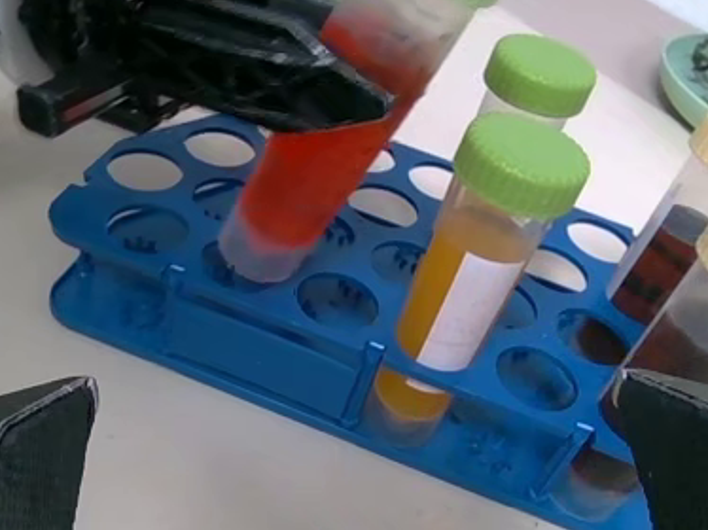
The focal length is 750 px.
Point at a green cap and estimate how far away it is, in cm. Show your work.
Pixel: (515, 161)
Endpoints: (463, 137), (578, 194)
Apparent span = √((578 - 463)² + (194 - 137)²) = 128 px
Physical span ≈ 3.3 cm
Distance = focal length · physical span / apparent span = 750 · 3.3 / 128 = 19.3 cm
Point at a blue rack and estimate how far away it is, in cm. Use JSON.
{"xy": [301, 345], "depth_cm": 24.9}
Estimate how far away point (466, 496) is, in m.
0.26
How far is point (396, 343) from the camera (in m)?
0.24
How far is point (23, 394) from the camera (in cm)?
8.7
